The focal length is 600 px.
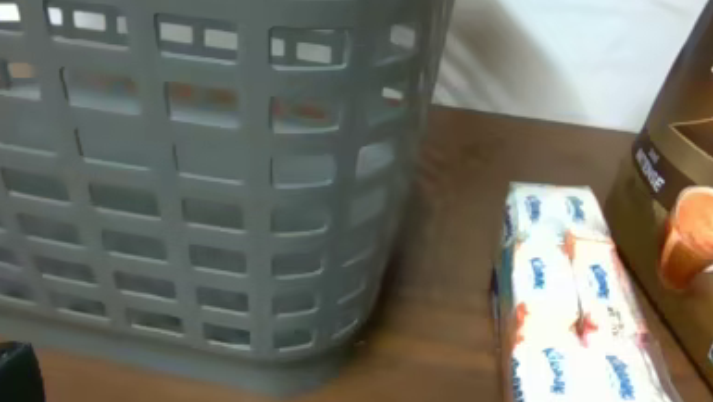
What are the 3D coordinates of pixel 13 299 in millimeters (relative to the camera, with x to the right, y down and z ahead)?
(-159, 45, 291)

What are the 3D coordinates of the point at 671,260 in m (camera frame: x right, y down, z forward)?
(0.184, 0.035, 0.341)

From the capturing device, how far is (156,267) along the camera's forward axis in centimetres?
25.2

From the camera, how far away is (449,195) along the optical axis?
479mm

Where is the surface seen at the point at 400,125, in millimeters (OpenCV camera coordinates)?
(17, -28, 220)

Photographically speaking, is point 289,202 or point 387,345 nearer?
point 289,202

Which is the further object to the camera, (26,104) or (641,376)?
(641,376)

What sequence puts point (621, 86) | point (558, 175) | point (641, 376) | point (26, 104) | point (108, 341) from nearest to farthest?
point (26, 104) < point (641, 376) < point (108, 341) < point (558, 175) < point (621, 86)

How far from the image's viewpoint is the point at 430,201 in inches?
18.49

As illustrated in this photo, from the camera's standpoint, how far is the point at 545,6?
1.818 ft

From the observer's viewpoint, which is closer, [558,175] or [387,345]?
[387,345]

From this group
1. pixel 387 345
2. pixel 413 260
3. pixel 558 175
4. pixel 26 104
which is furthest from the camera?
pixel 558 175

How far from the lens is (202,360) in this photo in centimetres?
30.0

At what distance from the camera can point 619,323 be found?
10.50 inches

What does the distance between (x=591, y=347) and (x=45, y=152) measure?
0.232 m

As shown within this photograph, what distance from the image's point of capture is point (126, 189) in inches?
9.05

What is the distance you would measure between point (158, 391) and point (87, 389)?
3.4cm

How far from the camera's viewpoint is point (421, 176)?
1.650 feet

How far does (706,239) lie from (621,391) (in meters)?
0.132

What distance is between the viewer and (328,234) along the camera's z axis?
0.233 metres

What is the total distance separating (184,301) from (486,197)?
284mm

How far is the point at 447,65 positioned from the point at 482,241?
245 mm

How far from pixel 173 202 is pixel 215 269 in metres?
0.041
